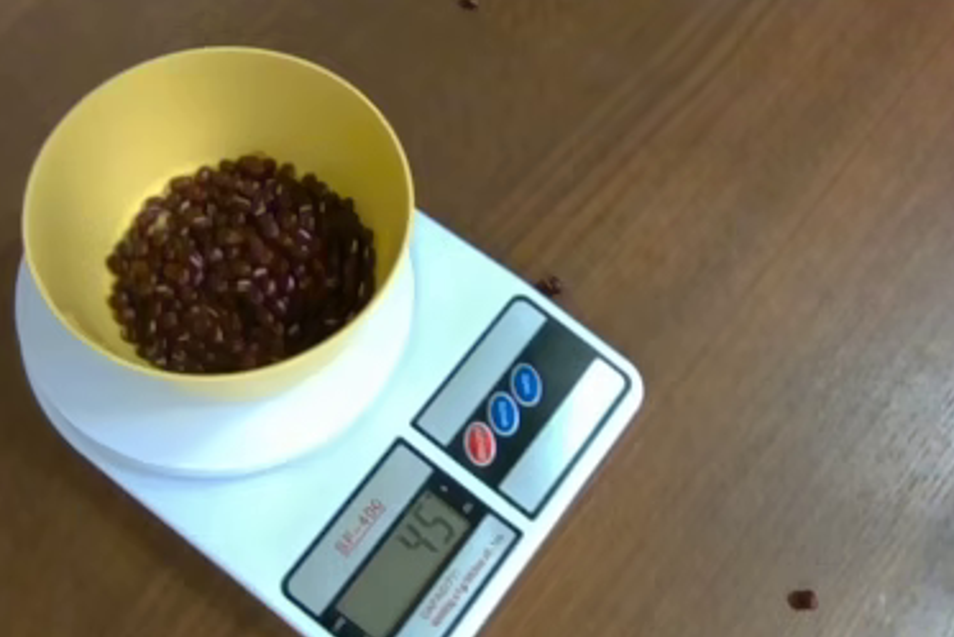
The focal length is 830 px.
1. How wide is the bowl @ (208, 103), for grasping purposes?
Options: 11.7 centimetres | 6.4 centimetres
11.7 centimetres
